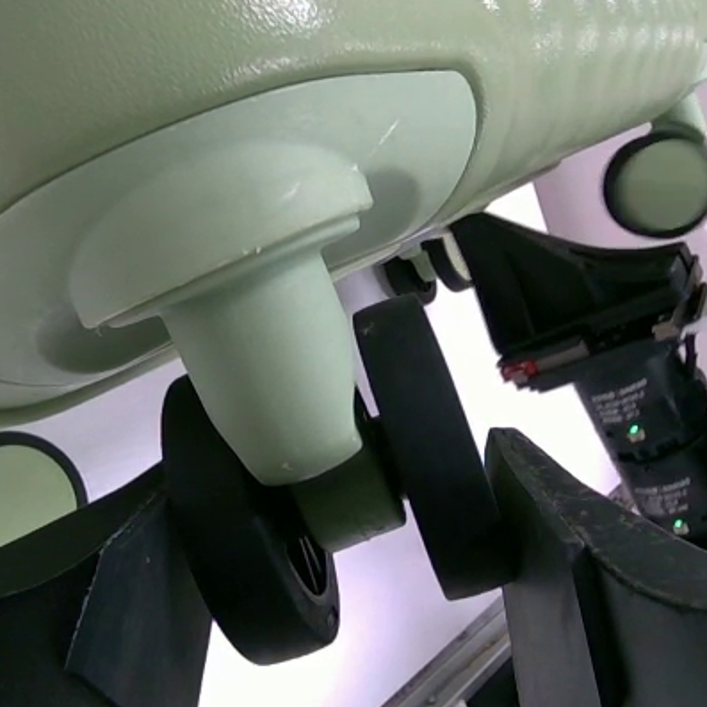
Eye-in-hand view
Rotate the picture so its left edge becomes the top. Is the black twin wheel now above or below the luggage? Below
Along the camera's left-right direction, which way would the luggage have to move to get closer to the black twin wheel: left or right? Right
If the gripper ignored the item closer to the image's bottom edge, which of the luggage or the black twin wheel would it pick? The luggage
If this photo were turned upside down, which would then appear higher in it: the black twin wheel or the luggage? The black twin wheel
